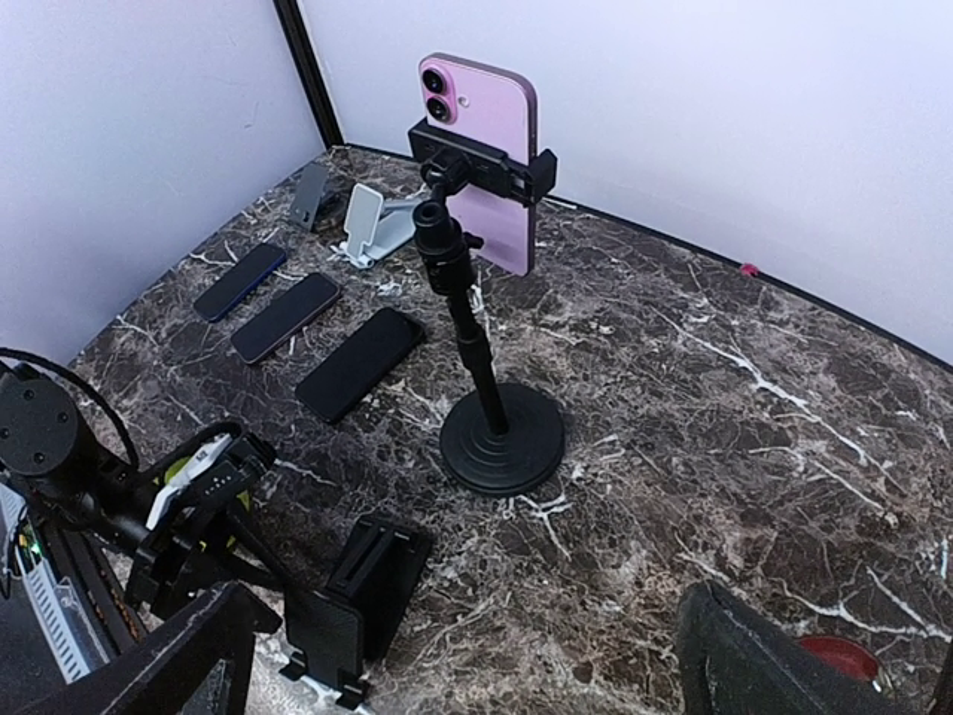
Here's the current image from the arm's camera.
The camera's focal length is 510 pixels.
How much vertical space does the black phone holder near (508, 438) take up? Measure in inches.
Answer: Its top is 10.8 inches up.
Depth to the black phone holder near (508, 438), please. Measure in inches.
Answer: I'd say 17.2 inches.
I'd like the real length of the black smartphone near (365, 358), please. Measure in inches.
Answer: Approximately 5.7 inches.
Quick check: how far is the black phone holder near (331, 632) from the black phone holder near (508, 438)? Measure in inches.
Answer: About 8.5 inches, straight-line.
